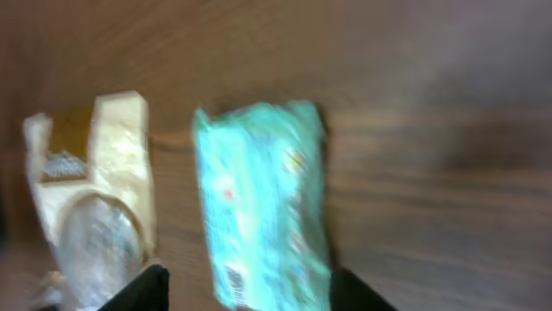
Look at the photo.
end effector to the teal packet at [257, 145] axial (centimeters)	6.7
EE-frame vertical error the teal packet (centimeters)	up: 2.0
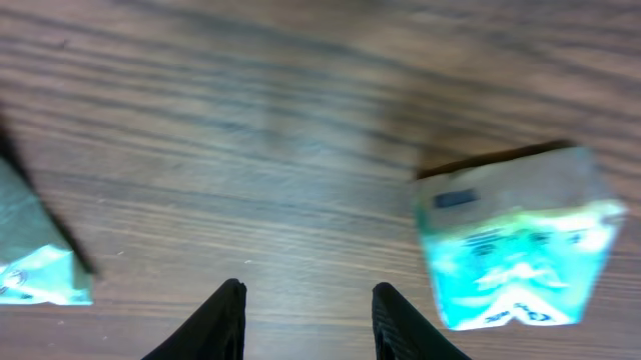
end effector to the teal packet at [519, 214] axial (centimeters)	0.9
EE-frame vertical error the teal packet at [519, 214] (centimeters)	up: 2.3
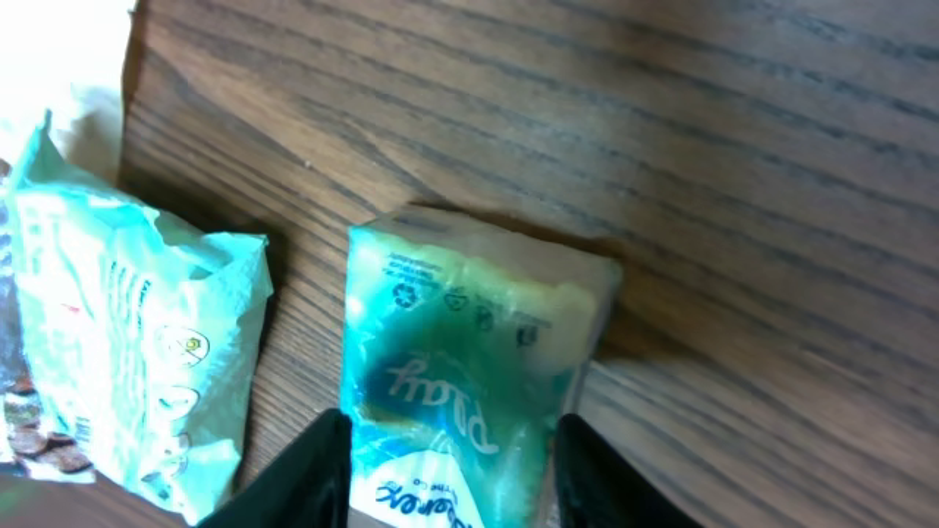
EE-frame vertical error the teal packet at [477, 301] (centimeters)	up: 2.9
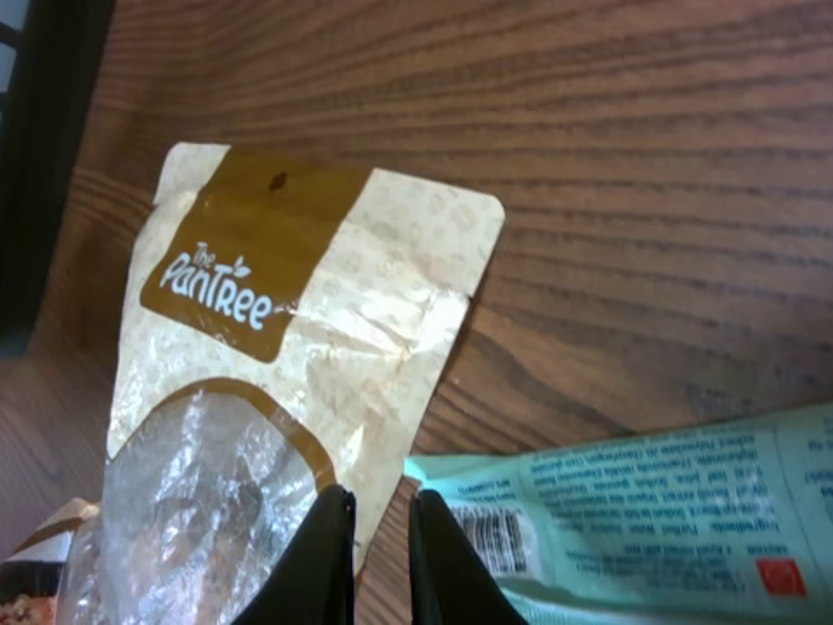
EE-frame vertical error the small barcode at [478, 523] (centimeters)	down: 2.4
